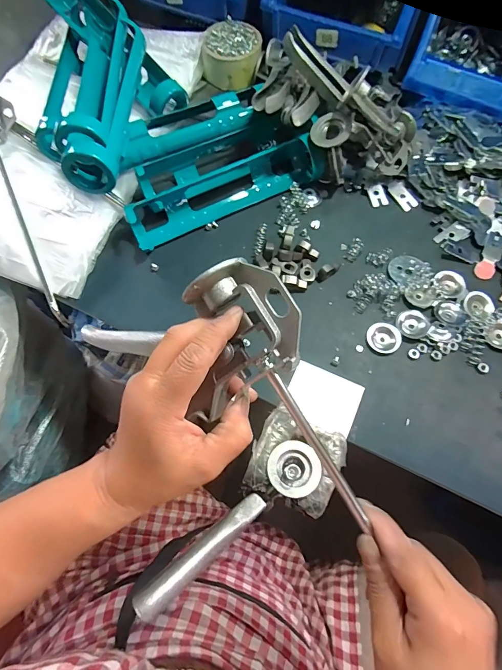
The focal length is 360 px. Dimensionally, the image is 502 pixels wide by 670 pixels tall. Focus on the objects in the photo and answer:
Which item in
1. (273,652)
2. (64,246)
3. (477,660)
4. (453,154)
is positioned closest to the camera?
(477,660)

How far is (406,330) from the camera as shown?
39.4 cm

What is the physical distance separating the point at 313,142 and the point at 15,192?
367 mm

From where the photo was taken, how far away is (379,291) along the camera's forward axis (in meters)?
0.41

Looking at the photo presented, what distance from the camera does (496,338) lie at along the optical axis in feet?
1.29

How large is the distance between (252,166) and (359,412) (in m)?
0.33

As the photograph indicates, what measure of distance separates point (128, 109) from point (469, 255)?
0.44 metres

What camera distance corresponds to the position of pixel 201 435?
0.23 meters

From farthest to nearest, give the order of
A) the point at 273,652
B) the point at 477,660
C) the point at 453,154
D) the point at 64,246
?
the point at 453,154
the point at 64,246
the point at 273,652
the point at 477,660

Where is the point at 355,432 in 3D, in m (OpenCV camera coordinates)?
(0.104, 0.097, 0.354)

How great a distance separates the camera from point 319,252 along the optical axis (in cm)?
43.4

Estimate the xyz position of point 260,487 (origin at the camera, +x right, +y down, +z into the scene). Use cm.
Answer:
(0.8, 13.3, 31.2)

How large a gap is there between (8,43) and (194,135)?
432 mm

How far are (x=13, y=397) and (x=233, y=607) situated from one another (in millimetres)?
382

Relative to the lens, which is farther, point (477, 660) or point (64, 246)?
point (64, 246)

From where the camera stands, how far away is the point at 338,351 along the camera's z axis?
388mm

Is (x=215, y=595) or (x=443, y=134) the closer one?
(x=215, y=595)

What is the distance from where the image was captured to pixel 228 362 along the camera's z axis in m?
0.23

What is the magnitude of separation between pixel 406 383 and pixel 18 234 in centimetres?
47.3

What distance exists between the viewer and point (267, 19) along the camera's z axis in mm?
512

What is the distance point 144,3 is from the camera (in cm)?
57.3

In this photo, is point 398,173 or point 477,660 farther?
point 398,173

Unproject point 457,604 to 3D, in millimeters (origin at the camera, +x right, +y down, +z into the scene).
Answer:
(113, 148, 196)
